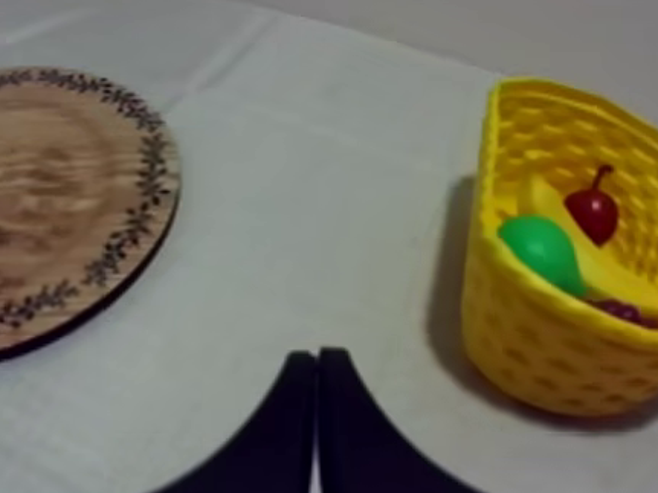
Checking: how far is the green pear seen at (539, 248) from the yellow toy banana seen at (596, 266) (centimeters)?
Just about 5.7 centimeters.
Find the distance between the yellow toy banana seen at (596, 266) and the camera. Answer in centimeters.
36.7 centimeters from the camera.
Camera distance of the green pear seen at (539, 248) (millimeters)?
It's 343 millimeters away.
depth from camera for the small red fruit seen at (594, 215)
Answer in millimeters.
The depth is 396 millimeters.
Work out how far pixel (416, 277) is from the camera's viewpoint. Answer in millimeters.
Its depth is about 383 millimeters.
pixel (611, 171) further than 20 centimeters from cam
Yep
